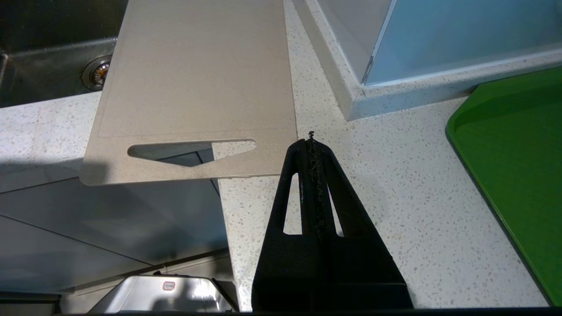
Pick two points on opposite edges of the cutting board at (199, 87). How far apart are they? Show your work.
True size: about 25.4 cm
Edge pixels: (102, 93), (291, 82)
Size in pixels = sqrt((291 - 102)^2 + (93 - 82)^2) = 189 px
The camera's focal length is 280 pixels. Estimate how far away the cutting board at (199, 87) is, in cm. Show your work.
Distance from the camera = focal length * true size / size in pixels = 280 * 25.4 / 189 = 37.6 cm
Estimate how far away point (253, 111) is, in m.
0.367
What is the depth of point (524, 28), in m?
0.313
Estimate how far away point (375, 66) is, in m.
0.309
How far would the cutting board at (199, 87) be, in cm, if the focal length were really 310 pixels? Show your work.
Distance from the camera = focal length * true size / size in pixels = 310 * 25.4 / 189 = 41.7 cm
